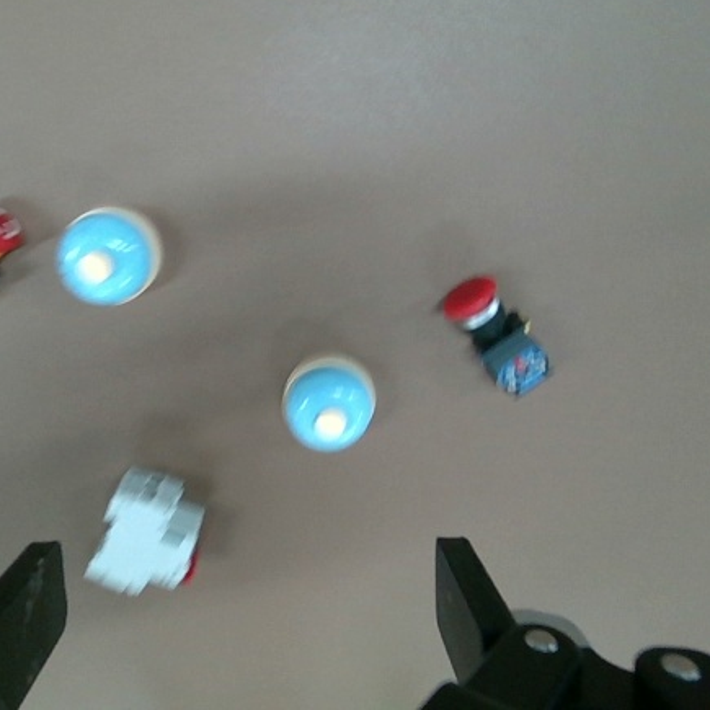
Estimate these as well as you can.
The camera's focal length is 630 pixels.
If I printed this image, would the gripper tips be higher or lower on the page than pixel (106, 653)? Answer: higher
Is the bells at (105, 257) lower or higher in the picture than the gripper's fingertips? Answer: higher
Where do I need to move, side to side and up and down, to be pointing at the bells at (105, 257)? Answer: 0.10 metres left, then 0.07 metres up
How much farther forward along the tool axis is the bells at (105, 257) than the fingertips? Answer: 0.24 metres
